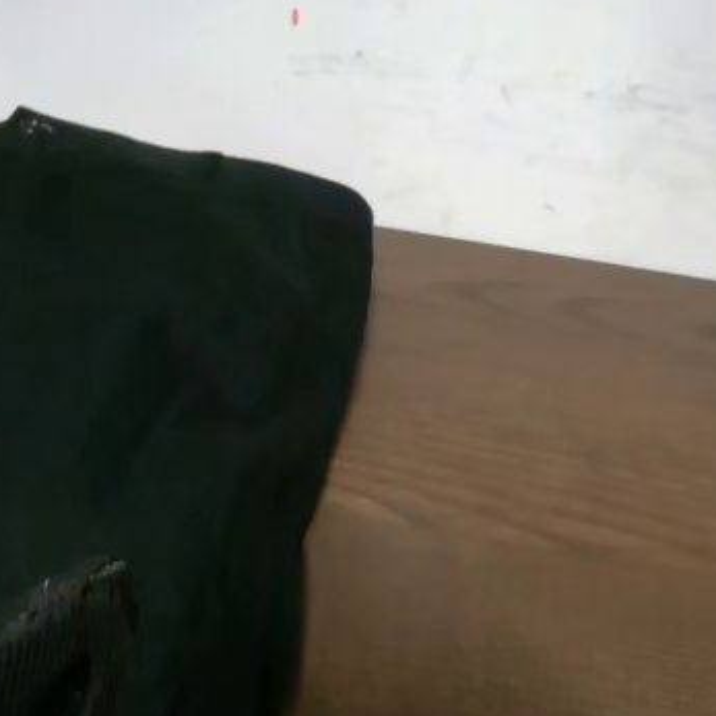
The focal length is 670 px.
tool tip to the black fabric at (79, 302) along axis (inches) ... 8
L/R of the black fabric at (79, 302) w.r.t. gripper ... left
